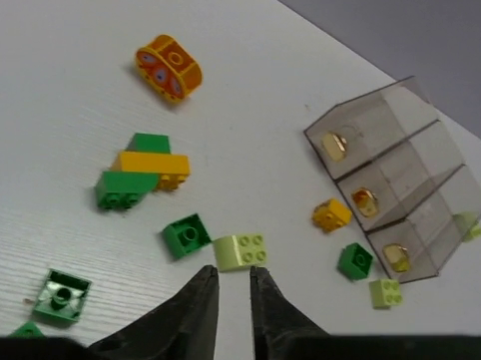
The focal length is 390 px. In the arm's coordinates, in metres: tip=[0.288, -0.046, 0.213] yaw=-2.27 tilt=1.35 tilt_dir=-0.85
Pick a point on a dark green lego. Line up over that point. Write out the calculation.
Dark green lego: at (186, 236)
Going straight down, the gripper lands at: (102, 340)
Error right in the image ~ 0.053 m
Error up in the image ~ 0.093 m
Image right, in the arm's axes = (cos(yaw), sin(yaw)) = (cos(-2.27), sin(-2.27)) = (-0.644, -0.765)
Image up, in the arm's axes = (-sin(yaw), cos(yaw)) = (0.765, -0.644)
Move = error right * image right + error up * image up = 0.053 * (-0.644, -0.765) + 0.093 * (0.765, -0.644) = (0.037, -0.100) m
Goal = tip + move = (0.288, -0.046) + (0.037, -0.100) = (0.325, -0.146) m
Length of the move = sqrt(0.037**2 + (-0.100)**2) = 0.107 m
Lined up to begin with (within 0.02 m)? 0.107 >= 0.02, so no
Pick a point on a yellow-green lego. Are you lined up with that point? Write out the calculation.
Yellow-green lego: at (240, 251)
Going straight down, the gripper lands at: (102, 340)
Error right in the image ~ 0.111 m
Error up in the image ~ 0.091 m
Image right, in the arm's axes = (cos(yaw), sin(yaw)) = (cos(-2.27), sin(-2.27)) = (-0.644, -0.765)
Image up, in the arm's axes = (-sin(yaw), cos(yaw)) = (0.765, -0.644)
Move = error right * image right + error up * image up = 0.111 * (-0.644, -0.765) + 0.091 * (0.765, -0.644) = (-0.002, -0.144) m
Goal = tip + move = (0.288, -0.046) + (-0.002, -0.144) = (0.286, -0.190) m
Length of the move = sqrt((-0.002)**2 + (-0.144)**2) = 0.144 m
Lined up (within 0.02 m)? 0.144 >= 0.02, so no
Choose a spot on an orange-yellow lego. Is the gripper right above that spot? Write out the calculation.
Orange-yellow lego: at (331, 214)
Going straight down, the gripper lands at: (102, 340)
Error right in the image ~ 0.224 m
Error up in the image ~ 0.156 m
Image right, in the arm's axes = (cos(yaw), sin(yaw)) = (cos(-2.27), sin(-2.27)) = (-0.644, -0.765)
Image up, in the arm's axes = (-sin(yaw), cos(yaw)) = (0.765, -0.644)
Move = error right * image right + error up * image up = 0.224 * (-0.644, -0.765) + 0.156 * (0.765, -0.644) = (-0.025, -0.272) m
Goal = tip + move = (0.288, -0.046) + (-0.025, -0.272) = (0.263, -0.318) m
Length of the move = sqrt((-0.025)**2 + (-0.272)**2) = 0.273 m
Lined up (within 0.02 m)? 0.273 >= 0.02, so no
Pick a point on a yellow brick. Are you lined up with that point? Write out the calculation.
Yellow brick: at (130, 162)
Going straight down, the gripper lands at: (102, 340)
Error right in the image ~ -0.008 m (measured in the arm's xy plane; from this camera angle, the point appears right of the landing spot)
Error up in the image ~ 0.143 m
Image right, in the arm's axes = (cos(yaw), sin(yaw)) = (cos(-2.27), sin(-2.27)) = (-0.644, -0.765)
Image up, in the arm's axes = (-sin(yaw), cos(yaw)) = (0.765, -0.644)
Move = error right * image right + error up * image up = -0.008 * (-0.644, -0.765) + 0.143 * (0.765, -0.644) = (0.115, -0.086) m
Goal = tip + move = (0.288, -0.046) + (0.115, -0.086) = (0.403, -0.132) m
Length of the move = sqrt(0.115**2 + (-0.086)**2) = 0.144 m
Lined up (within 0.02 m)? 0.144 >= 0.02, so no
